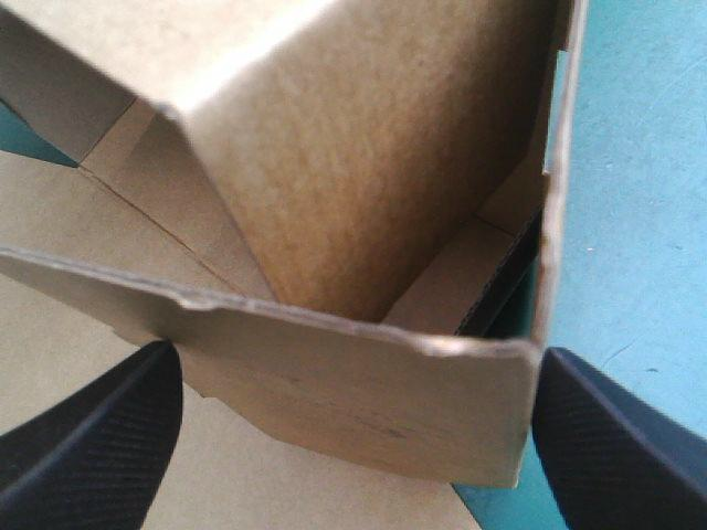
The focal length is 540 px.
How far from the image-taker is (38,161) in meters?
0.361

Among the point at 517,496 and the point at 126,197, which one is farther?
the point at 126,197

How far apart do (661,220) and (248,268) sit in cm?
19.7

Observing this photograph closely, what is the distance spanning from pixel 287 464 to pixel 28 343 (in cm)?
16.8

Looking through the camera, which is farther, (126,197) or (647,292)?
(126,197)

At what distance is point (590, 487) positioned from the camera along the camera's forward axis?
0.319 ft

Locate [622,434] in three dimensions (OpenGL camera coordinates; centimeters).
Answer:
(4.3, -3.1, -8.7)

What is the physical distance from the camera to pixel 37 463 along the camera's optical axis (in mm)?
73

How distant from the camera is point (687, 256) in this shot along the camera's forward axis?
23.4 centimetres

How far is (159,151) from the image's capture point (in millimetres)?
336

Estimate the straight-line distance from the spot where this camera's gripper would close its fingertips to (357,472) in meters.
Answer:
0.126

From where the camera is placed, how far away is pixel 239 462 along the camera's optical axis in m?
0.244

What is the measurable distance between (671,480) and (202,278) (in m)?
0.249

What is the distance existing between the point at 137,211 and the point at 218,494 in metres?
0.166

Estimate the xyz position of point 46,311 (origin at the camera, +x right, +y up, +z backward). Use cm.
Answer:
(-17.0, -4.1, -30.8)

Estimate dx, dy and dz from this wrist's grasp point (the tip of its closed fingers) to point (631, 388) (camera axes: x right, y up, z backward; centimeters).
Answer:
(11.0, -2.7, -9.6)

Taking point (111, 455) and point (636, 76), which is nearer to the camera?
point (111, 455)

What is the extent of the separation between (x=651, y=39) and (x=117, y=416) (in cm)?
30.1

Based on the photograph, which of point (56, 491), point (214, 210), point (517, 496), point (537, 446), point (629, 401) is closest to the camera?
point (56, 491)

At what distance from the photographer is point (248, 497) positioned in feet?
0.775

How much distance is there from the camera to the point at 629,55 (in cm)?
28.2

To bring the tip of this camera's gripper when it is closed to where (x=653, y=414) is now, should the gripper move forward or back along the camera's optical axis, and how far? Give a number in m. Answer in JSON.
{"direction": "back", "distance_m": 0.031}

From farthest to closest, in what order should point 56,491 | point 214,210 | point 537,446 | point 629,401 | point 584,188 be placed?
point 214,210 > point 584,188 > point 537,446 > point 629,401 > point 56,491

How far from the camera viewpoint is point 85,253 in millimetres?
319

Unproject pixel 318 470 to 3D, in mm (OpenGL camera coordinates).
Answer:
(-14, -99, -234)

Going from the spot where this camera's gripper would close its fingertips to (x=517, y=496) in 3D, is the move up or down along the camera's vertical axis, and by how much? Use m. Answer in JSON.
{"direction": "down", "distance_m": 0.067}

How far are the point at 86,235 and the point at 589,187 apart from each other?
27.7 cm
